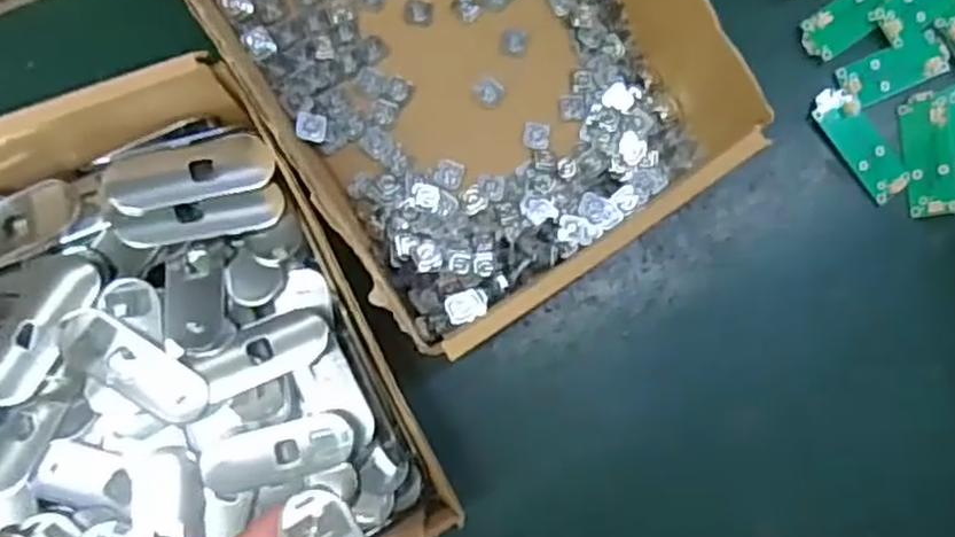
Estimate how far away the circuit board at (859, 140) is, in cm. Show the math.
Opposite edges: (821, 91), (898, 196)
True span: about 5.4 cm
Span in pixels = sqrt((898 - 821)^2 + (196 - 91)^2) = 130 px
Focal length: about 780 px
Depth = focal length * true span / span in pixels = 780 * 5.4 / 130 = 32.4 cm
